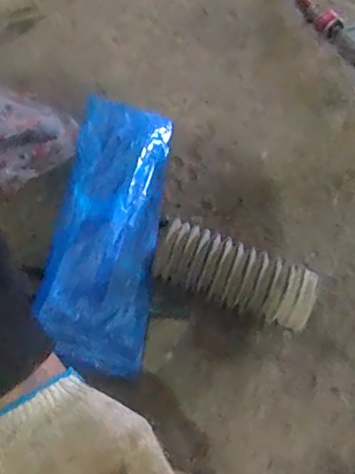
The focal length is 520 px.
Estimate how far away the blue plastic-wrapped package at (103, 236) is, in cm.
56.1
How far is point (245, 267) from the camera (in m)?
0.47
